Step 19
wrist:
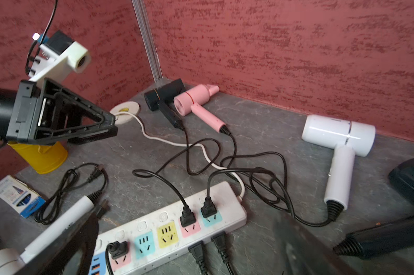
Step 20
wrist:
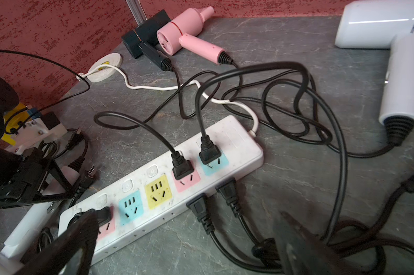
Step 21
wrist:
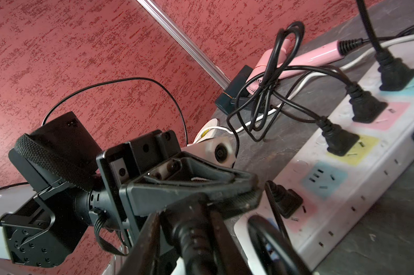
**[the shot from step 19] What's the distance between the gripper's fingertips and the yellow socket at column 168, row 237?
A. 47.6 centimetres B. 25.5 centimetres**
B

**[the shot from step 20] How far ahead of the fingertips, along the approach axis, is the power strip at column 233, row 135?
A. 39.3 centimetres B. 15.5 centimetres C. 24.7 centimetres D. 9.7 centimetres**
B

